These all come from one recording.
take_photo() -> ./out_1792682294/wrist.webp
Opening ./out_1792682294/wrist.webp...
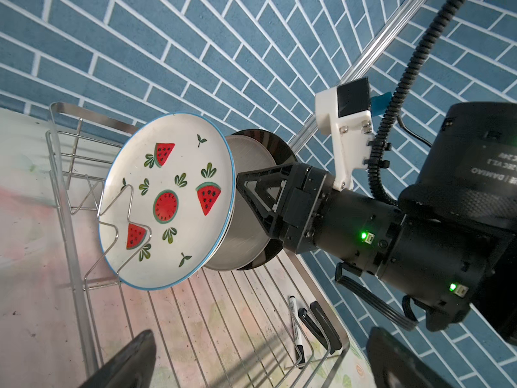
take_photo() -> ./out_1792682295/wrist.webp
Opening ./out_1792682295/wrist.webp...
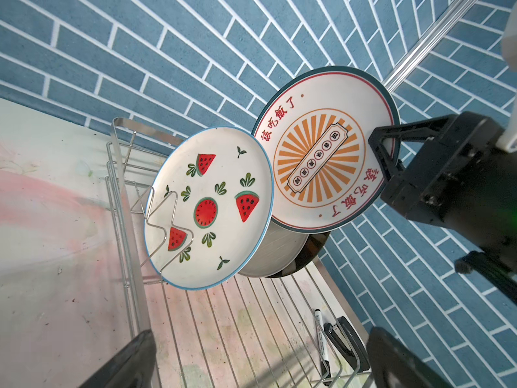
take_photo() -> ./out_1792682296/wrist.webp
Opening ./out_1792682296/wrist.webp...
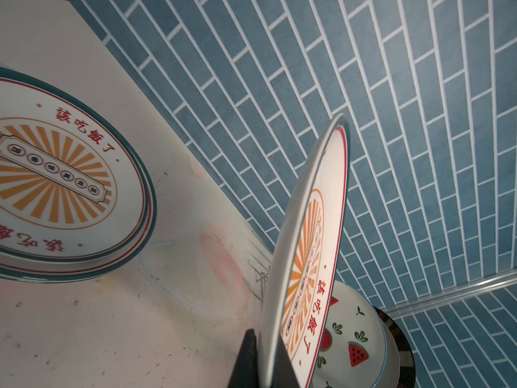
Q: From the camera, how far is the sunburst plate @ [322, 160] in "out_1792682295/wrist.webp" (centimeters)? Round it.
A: 26 cm
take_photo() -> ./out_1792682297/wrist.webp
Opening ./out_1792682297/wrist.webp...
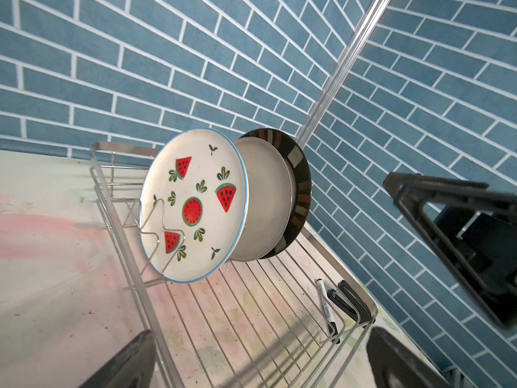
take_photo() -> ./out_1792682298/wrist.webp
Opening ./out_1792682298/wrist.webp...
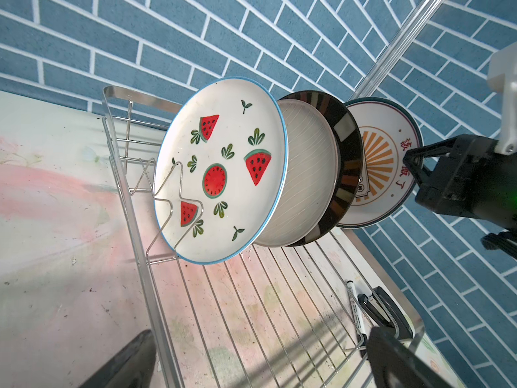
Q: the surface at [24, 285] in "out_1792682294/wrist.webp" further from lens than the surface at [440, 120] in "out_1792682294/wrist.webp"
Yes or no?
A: no
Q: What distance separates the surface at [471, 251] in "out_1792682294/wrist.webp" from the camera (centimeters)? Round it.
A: 13 cm
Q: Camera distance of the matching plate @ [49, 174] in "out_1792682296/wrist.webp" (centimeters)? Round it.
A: 22 cm
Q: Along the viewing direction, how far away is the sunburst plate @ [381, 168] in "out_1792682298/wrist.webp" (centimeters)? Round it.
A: 29 cm
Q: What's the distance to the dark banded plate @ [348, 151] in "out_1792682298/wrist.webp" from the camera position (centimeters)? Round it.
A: 28 cm
